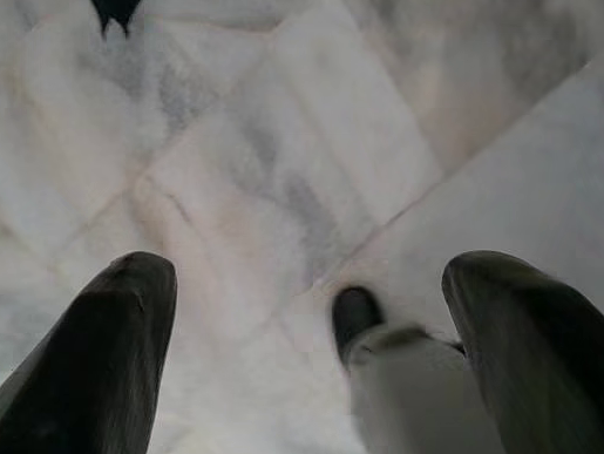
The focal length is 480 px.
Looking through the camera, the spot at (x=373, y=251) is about 65 cm away.
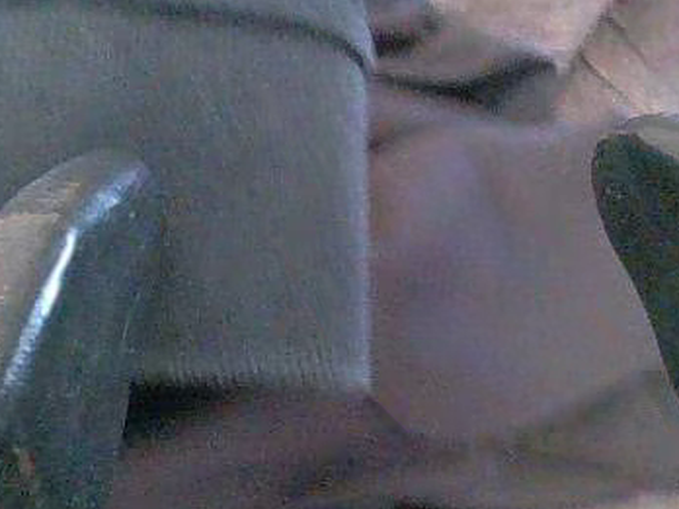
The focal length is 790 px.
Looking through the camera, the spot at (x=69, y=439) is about 7 cm away.
